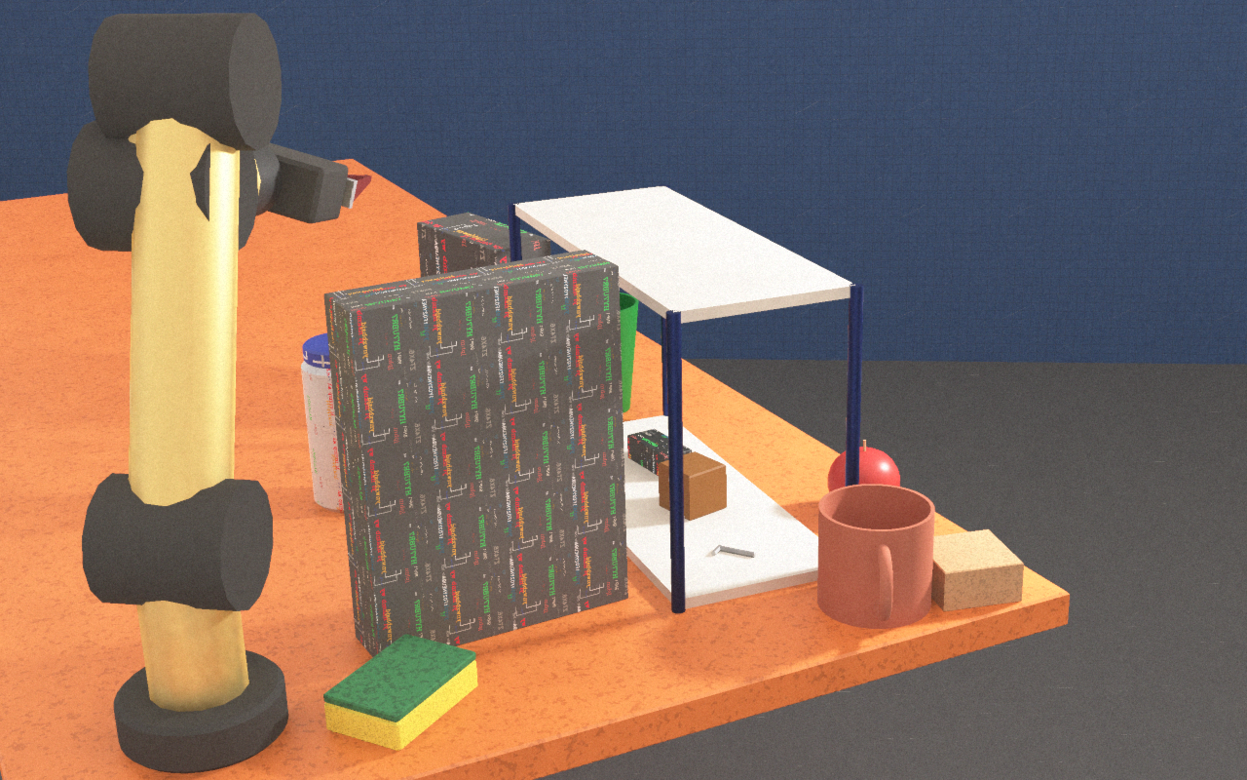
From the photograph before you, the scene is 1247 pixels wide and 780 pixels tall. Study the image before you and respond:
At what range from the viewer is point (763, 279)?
4.213ft

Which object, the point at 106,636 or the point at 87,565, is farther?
the point at 106,636

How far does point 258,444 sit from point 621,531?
20.19 inches

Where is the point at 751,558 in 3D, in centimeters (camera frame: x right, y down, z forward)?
(10.5, 13.8, 135.7)

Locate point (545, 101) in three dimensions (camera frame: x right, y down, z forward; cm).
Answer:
(-21.3, -78.1, 448.1)

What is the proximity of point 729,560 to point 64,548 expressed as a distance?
57.7 cm

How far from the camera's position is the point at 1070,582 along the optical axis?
3335 mm

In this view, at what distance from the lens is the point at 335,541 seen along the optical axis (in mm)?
1431

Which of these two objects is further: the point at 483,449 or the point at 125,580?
the point at 483,449

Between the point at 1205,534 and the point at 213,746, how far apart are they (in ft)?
9.41

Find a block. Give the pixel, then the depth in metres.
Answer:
[698, 486], 1.422 metres

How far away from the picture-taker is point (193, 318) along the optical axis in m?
1.06

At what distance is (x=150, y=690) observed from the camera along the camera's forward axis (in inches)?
43.93

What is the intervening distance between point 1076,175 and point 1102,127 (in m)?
0.14

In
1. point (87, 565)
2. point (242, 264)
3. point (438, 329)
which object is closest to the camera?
point (87, 565)

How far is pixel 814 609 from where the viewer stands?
129.0 centimetres

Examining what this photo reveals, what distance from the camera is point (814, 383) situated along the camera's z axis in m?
4.47

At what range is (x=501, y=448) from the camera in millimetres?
1218
